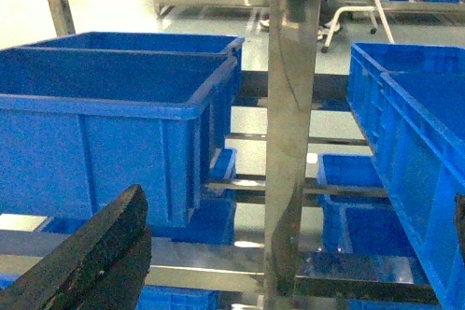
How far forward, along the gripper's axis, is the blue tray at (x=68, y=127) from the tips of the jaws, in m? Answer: Approximately 0.299 metres
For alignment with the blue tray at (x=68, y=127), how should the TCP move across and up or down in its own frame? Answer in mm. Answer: Left by 247 millimetres, down by 171 millimetres
